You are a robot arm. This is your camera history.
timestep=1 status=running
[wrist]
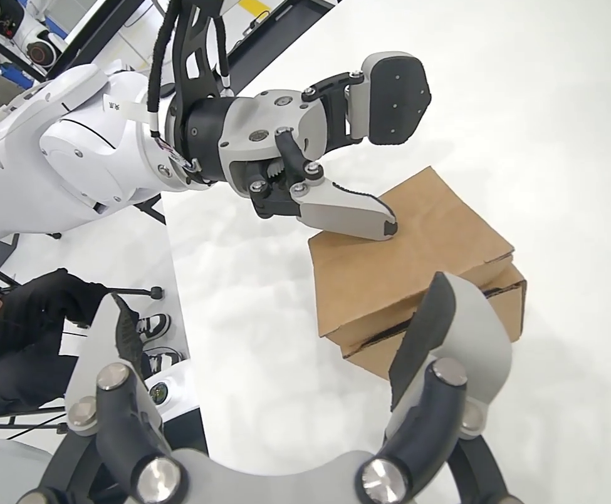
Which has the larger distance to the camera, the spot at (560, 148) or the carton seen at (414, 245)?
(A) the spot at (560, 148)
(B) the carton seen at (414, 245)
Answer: A
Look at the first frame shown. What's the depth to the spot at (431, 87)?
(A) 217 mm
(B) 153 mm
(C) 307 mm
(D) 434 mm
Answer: C
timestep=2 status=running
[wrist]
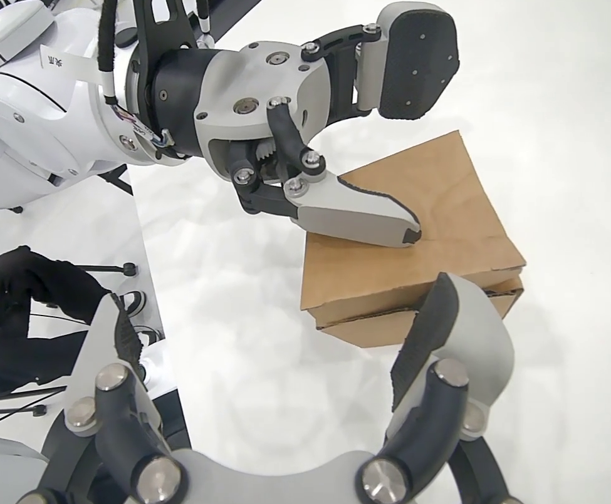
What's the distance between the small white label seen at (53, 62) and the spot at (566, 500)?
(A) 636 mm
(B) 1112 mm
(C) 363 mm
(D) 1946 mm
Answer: C
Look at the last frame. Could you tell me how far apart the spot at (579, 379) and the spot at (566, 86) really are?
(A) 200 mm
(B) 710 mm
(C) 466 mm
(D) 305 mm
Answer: A
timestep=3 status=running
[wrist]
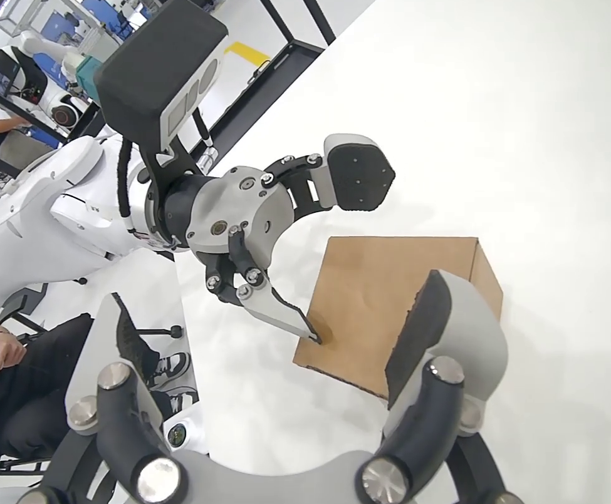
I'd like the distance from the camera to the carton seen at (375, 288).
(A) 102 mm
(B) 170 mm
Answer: B
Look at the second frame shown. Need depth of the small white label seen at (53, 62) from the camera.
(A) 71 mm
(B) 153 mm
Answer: B
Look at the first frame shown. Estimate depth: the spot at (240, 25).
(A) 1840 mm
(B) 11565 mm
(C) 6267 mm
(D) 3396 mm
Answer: A
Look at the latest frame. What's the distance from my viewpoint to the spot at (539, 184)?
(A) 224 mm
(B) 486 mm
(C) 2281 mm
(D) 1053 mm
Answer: A
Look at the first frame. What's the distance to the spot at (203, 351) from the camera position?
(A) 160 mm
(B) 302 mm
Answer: B
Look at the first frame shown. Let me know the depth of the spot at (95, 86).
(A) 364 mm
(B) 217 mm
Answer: B
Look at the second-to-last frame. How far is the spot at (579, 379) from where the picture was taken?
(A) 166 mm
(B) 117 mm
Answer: A
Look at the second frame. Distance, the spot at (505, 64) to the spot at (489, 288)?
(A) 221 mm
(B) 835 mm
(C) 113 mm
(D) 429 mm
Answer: A
